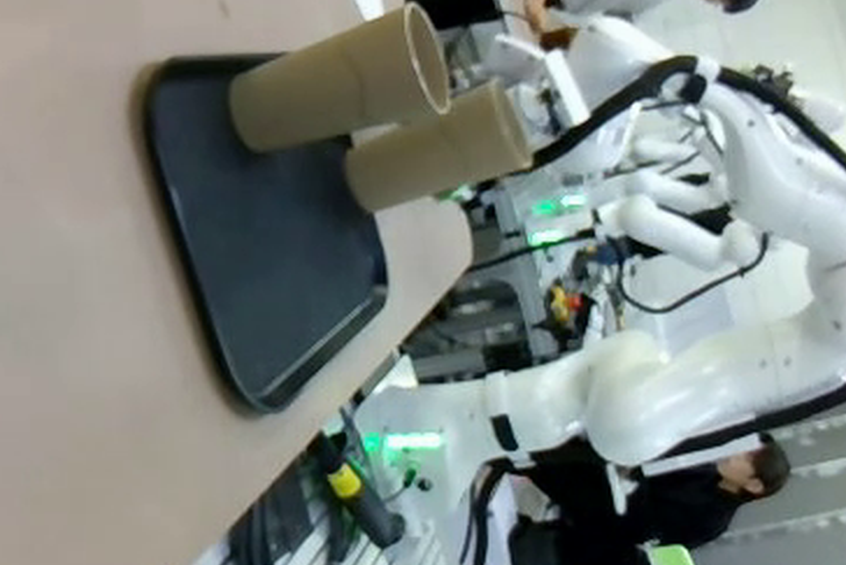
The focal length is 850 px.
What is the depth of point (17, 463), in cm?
38.6
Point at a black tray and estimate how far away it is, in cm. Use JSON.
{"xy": [280, 247], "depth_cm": 68.5}
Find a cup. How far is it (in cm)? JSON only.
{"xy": [377, 73], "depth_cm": 59.4}
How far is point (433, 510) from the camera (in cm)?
114.8
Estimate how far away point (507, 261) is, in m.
2.61
